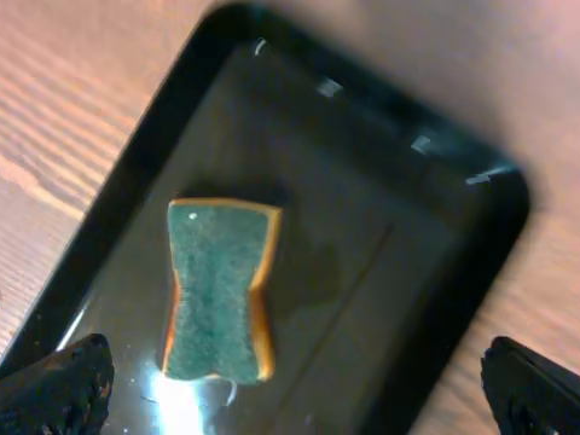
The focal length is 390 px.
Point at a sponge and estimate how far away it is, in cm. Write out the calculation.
Position in the image: (220, 290)
Edges: (216, 377), (225, 197)
Size in the image = √((225 - 216)² + (377 - 197)²) = 180 px
True size ≈ 9.0 cm
Distance = focal length × true size / size in the image = 390 × 9.0 / 180 = 19.5 cm
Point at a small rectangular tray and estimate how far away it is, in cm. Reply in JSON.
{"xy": [416, 242], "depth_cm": 22.6}
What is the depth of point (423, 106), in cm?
21.0
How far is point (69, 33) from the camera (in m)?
0.215
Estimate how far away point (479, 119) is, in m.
0.229
